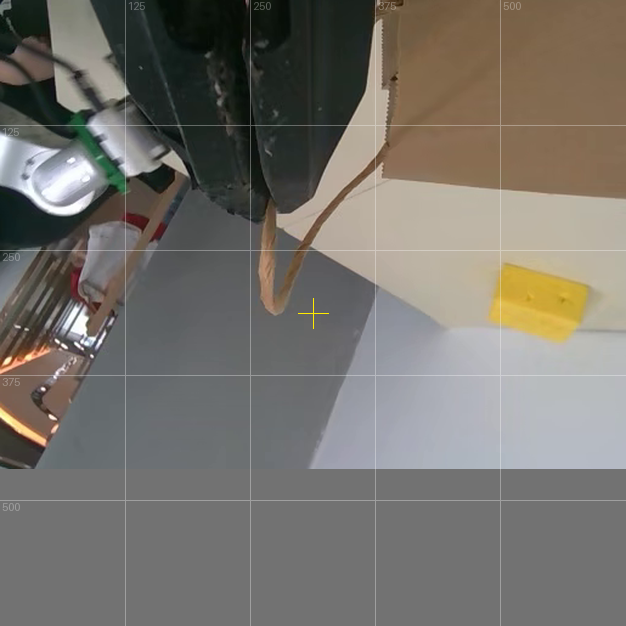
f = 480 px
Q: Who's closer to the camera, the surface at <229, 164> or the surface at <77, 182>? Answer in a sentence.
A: The closer one is the surface at <229, 164>.
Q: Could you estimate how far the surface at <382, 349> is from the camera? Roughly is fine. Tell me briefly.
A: About 965 millimetres.
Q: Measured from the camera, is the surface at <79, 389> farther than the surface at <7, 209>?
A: yep
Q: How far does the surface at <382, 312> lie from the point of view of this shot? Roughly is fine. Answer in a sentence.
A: Its depth is about 1026 millimetres.
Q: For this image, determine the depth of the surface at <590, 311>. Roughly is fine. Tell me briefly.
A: Close to 588 millimetres.
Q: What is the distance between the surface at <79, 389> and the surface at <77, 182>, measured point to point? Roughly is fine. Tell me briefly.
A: About 854 millimetres, straight-line.
